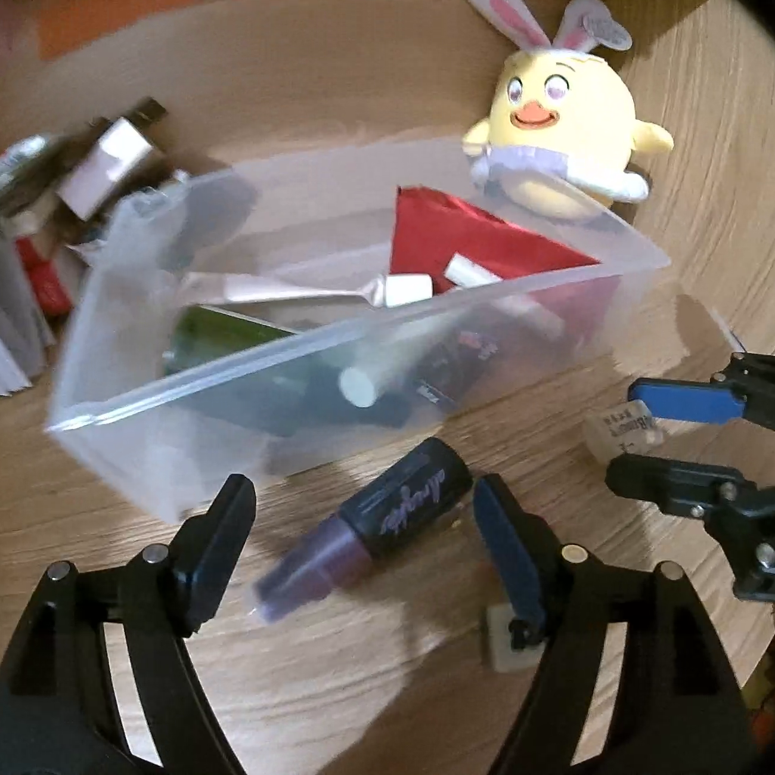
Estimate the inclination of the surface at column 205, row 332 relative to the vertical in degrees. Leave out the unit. 68
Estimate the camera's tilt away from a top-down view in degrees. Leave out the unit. 38
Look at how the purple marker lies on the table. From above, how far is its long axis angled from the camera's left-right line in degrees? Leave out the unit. 41
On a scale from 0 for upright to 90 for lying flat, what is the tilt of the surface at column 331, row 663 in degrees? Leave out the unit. 90
